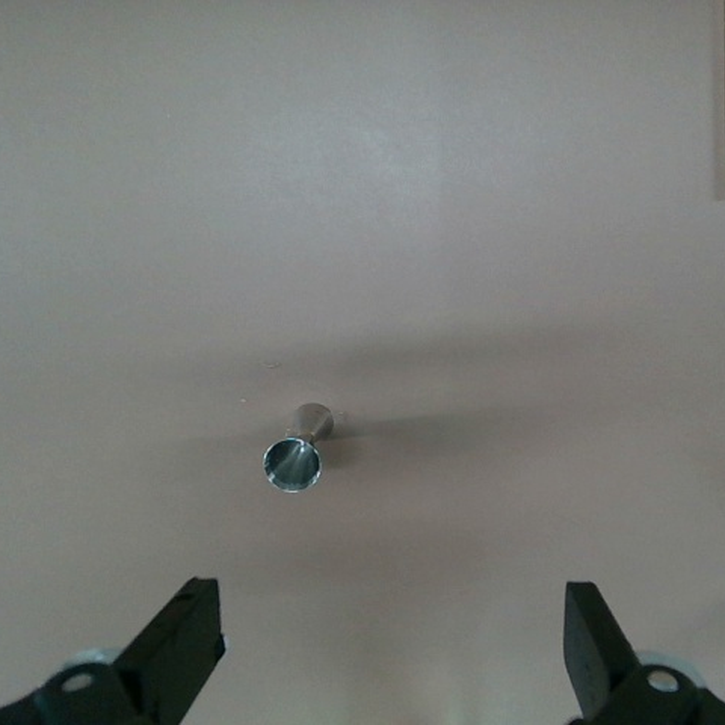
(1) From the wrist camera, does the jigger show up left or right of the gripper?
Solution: left
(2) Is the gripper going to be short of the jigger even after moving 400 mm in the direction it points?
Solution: No.
